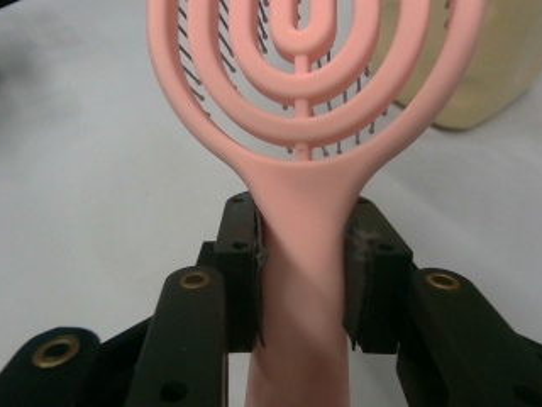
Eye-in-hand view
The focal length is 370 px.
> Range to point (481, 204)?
7.8 in
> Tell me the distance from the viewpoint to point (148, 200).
8.9 in
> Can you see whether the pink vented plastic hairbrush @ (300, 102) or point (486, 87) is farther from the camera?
Point (486, 87)
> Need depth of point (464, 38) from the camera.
2.5 in
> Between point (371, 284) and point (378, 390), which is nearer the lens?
Point (371, 284)
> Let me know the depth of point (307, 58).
2.9 in
